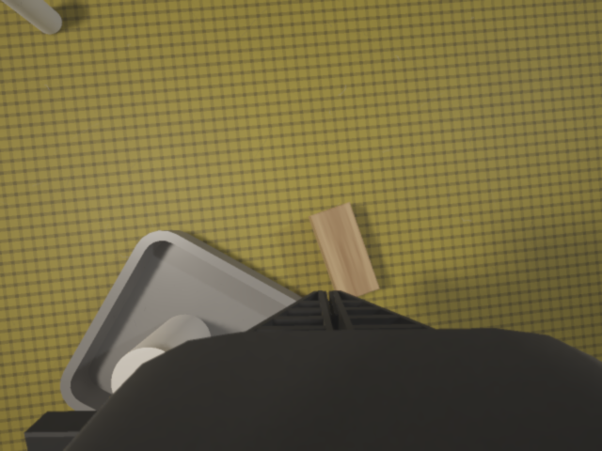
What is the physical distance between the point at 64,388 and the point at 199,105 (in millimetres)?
252

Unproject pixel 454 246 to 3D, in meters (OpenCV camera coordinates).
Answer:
(0.139, 0.019, 0.261)

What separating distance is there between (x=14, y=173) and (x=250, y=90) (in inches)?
8.34

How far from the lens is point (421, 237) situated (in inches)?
10.23

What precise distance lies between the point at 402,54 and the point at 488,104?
9.0 cm

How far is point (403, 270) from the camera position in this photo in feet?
0.852

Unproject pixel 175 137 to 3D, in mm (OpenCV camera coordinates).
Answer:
(-108, -76, 250)

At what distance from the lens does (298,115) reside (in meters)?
0.254

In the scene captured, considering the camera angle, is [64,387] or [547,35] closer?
[64,387]

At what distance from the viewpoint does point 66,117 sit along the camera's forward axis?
0.807 ft

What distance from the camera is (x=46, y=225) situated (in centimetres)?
24.6

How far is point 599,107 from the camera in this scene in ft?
0.869

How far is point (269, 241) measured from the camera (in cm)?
25.4

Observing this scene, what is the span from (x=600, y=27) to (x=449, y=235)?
9.27 inches

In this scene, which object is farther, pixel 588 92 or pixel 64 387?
pixel 588 92

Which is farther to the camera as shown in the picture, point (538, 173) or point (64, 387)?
point (538, 173)

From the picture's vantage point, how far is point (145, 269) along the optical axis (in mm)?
247

